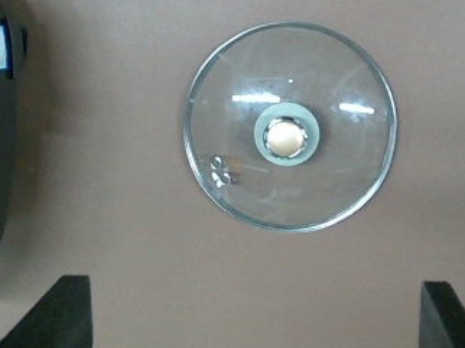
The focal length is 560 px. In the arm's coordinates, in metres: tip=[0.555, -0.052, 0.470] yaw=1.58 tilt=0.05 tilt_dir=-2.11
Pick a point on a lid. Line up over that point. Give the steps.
Lid: pixel (292, 111)
Where the gripper would land: (299, 135)
Offset right in the picture ≈ -0.007 m
Offset up in the picture ≈ 0.023 m
Picture right, in the arm's axes = (cos(yaw), sin(yaw)) = (cos(1.58), sin(1.58)) = (-0.009, 1.000)
Picture up, in the arm's axes = (-sin(yaw), cos(yaw)) = (-1.000, -0.009)
Move = offset right × picture right + offset up × picture up = -0.007 × (-0.009, 1.000) + 0.023 × (-1.000, -0.009) = (-0.023, -0.007) m
Goal = tip + move = (0.555, -0.052) + (-0.023, -0.007) = (0.532, -0.059) m
Length of the move = √((-0.023)² + (-0.007)²) = 0.024 m
Lined up already (within 0.02 m)? 0.024 ≥ 0.02, so no
